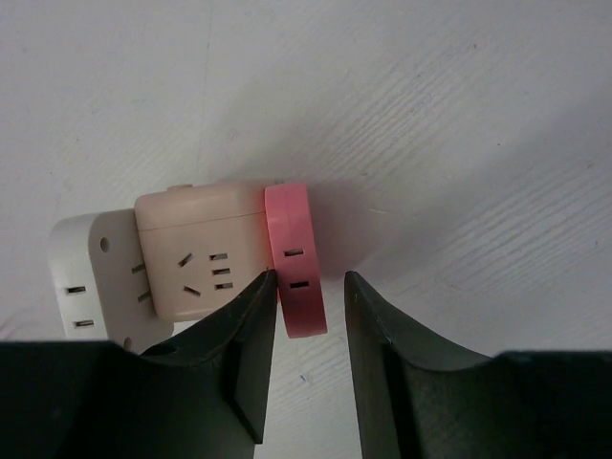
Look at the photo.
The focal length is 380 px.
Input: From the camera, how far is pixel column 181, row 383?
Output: It's roughly 0.047 meters from the lens.
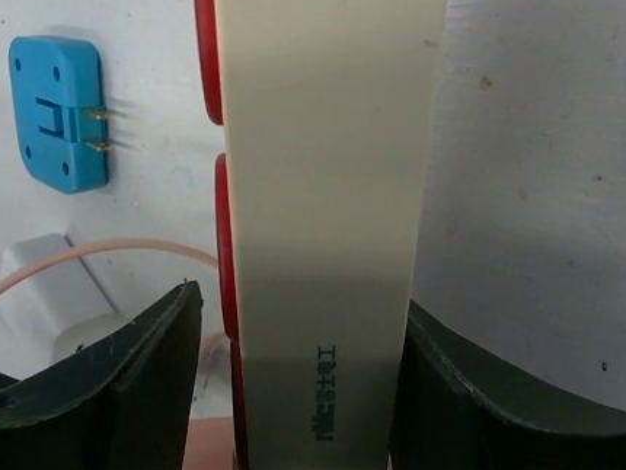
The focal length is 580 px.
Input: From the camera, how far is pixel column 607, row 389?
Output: It's roughly 0.129 meters from the lens.
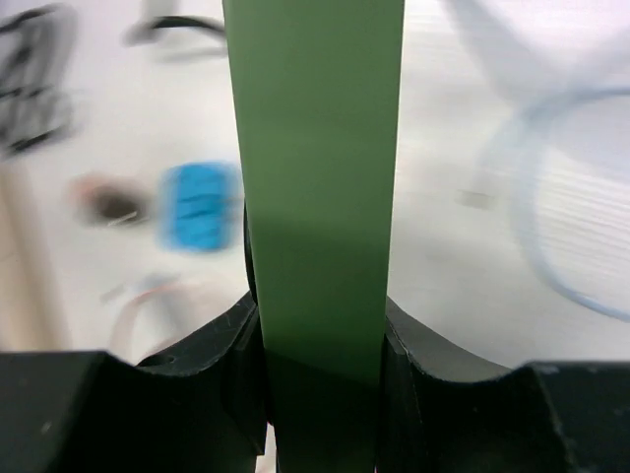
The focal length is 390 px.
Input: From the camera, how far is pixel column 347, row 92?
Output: It's roughly 0.069 meters from the lens.
